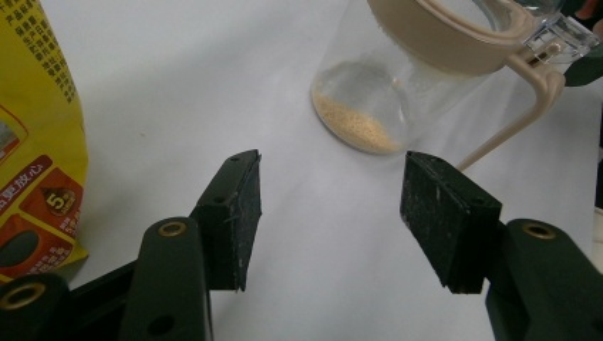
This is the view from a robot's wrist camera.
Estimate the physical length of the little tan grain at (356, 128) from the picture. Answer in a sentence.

Physically, the little tan grain at (356, 128) is about 5.7 centimeters in length.

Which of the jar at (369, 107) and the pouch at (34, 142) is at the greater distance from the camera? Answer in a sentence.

Of the jar at (369, 107) and the pouch at (34, 142), the more remote from the camera is the jar.

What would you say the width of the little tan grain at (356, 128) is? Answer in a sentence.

A grasp on the little tan grain at (356, 128) requires a jaw opening of about 1.9 centimeters.

